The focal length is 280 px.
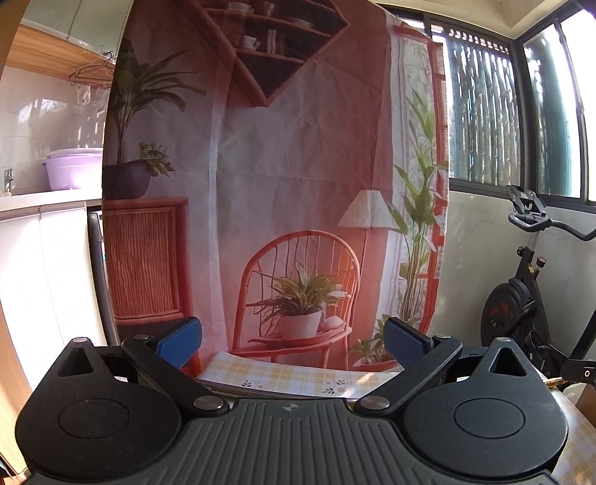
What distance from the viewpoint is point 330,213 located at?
808 mm

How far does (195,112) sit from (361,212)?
1.841 feet

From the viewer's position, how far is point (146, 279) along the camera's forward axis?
59.8 centimetres

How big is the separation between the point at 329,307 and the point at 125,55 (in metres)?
0.927

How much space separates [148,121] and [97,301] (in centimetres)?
96.0

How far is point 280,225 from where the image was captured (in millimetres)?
743

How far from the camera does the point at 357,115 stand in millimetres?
798

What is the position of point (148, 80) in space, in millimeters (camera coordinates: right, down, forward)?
(-346, -385, 518)

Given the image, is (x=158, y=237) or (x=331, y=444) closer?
(x=331, y=444)

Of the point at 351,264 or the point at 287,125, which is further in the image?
the point at 351,264

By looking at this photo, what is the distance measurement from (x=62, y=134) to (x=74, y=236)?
0.642 metres

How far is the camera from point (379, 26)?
0.781m

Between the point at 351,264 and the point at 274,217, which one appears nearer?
the point at 274,217

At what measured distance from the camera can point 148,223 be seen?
1.906 ft

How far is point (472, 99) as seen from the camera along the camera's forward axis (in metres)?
1.434

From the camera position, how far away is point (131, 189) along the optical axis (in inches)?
21.69

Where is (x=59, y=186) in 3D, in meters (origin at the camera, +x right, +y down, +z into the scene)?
(-1.147, -0.286, 0.986)

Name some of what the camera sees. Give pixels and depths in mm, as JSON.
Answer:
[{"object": "lilac basin", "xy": [71, 167], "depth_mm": 1005}, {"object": "exercise bike", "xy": [523, 292], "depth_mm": 1039}]
